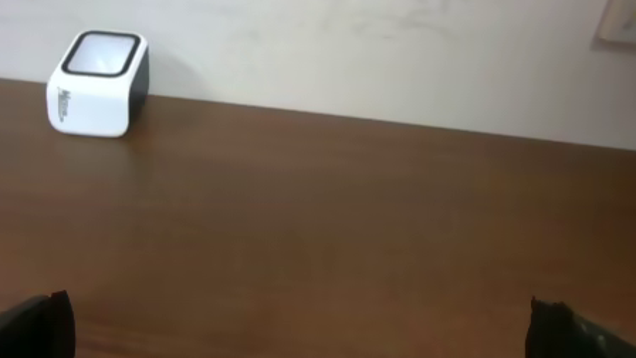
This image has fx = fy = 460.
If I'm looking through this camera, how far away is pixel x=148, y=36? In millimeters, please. 584 millimeters.
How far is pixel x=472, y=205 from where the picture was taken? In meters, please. Pixel x=472, y=205 sits about 0.481 meters away.
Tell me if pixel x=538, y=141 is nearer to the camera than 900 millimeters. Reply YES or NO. YES
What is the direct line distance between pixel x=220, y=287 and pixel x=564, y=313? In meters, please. It comes to 0.282 meters.
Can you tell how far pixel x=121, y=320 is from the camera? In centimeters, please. About 30.1 centimeters from the camera.
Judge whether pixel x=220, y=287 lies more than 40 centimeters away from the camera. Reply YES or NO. NO
